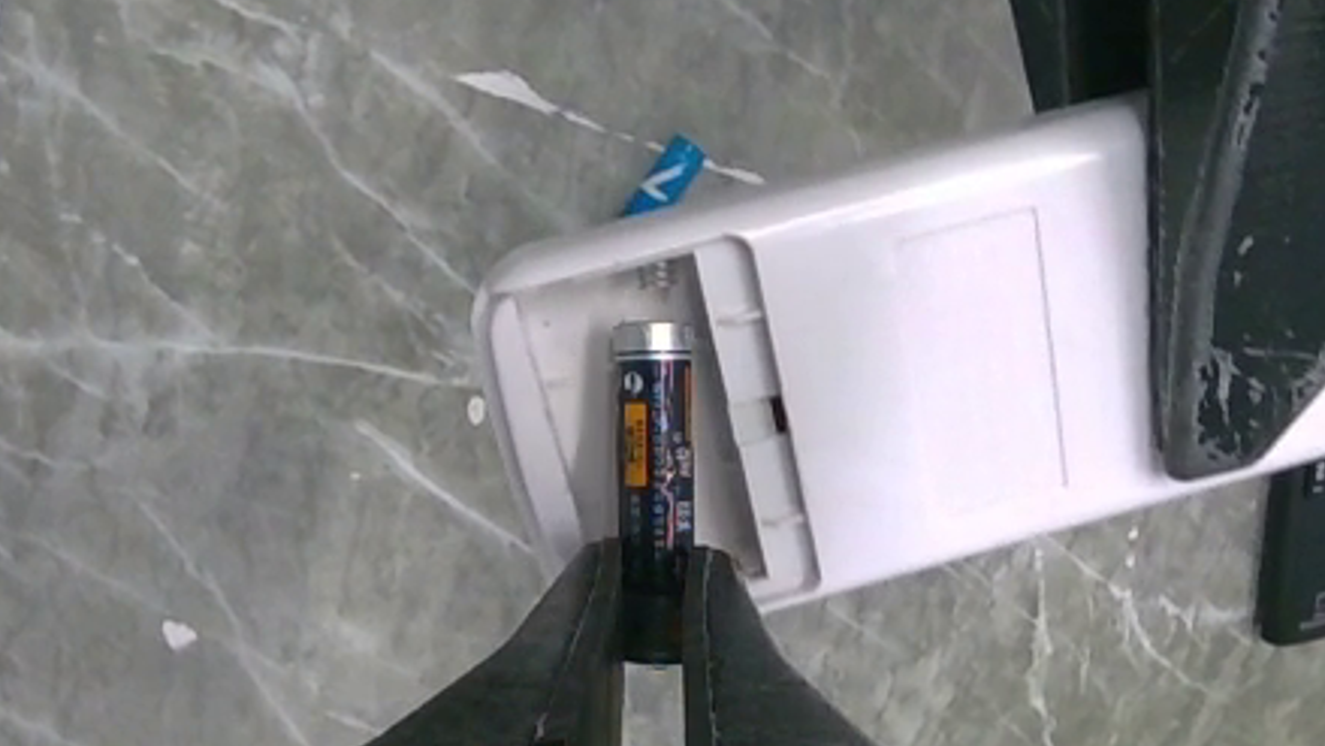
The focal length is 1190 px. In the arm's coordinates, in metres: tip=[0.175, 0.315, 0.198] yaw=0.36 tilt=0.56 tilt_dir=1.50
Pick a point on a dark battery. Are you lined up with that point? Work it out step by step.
Dark battery: pixel (650, 351)
Where the gripper would land: (505, 249)
Error right in the image: about 0.001 m
Error up in the image: about 0.028 m, after correcting for the viewing angle (in raw pixels, the point is below the landing spot)
Image right, in the arm's axes = (cos(yaw), sin(yaw)) = (cos(0.36), sin(0.36)) = (0.936, 0.352)
Image up, in the arm's axes = (-sin(yaw), cos(yaw)) = (-0.352, 0.936)
Move = error right * image right + error up * image up = 0.001 * (0.936, 0.352) + 0.028 * (-0.352, 0.936) = (-0.009, 0.027) m
Target = tip + move = (0.175, 0.315) + (-0.009, 0.027) = (0.166, 0.342) m
Distance to move = sqrt((-0.009)^2 + 0.027^2) = 0.028 m
Lined up (within 0.02 m)? 0.028 >= 0.02, so no
